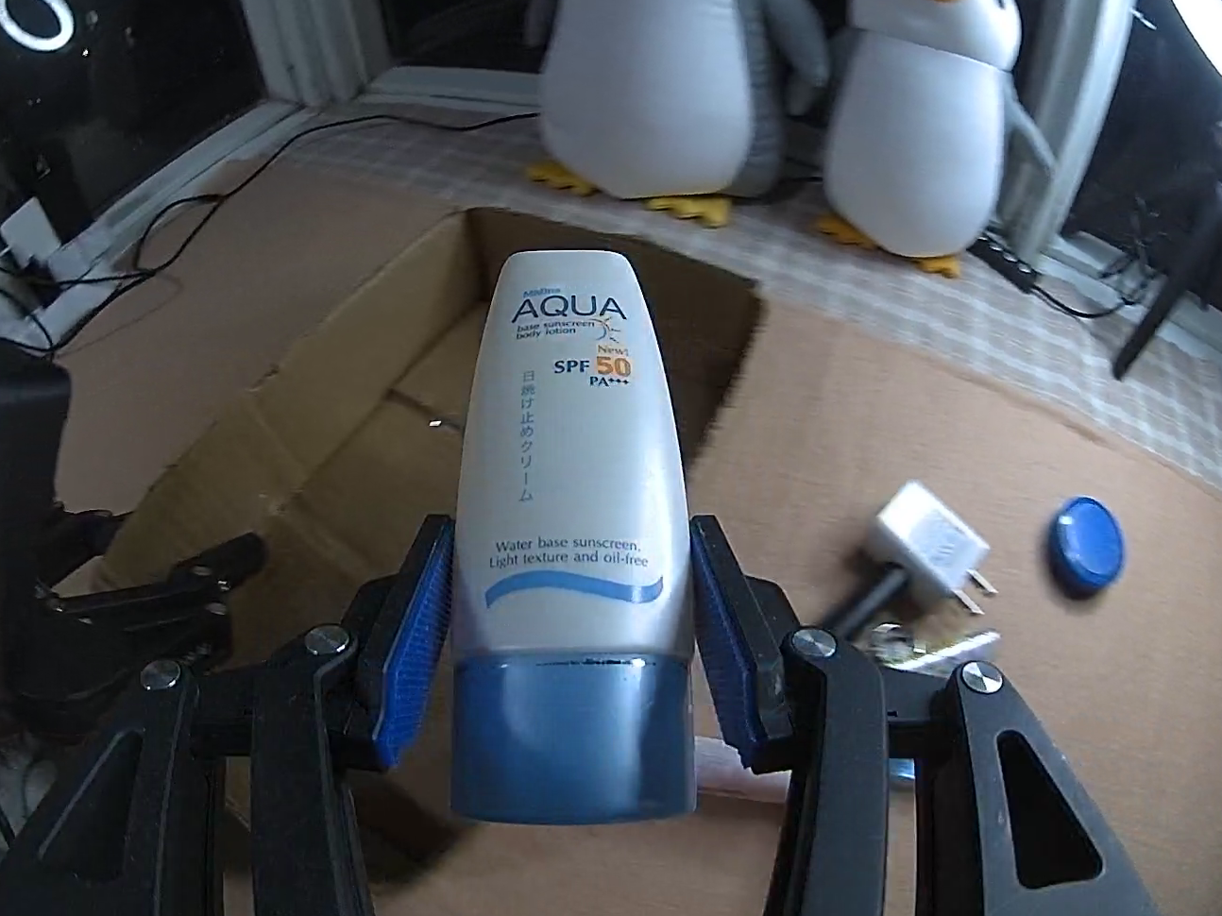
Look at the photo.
[request] Were the white charger plug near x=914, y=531 and the white sunscreen tube swapped, would the camera then see the white sunscreen tube to the right or left of the white charger plug?
[reply] right
[request] If a person has spotted the white sunscreen tube, is looking rightward in the picture the right advice for finding the white charger plug?
[reply] yes
[request] If the white sunscreen tube gets picked up only if it is not closer to the camera than the white charger plug, does the white sunscreen tube get picked up?
[reply] no
[request] Which of the white sunscreen tube or the white charger plug could the wrist camera touch with a shorter straight move?
[reply] the white sunscreen tube
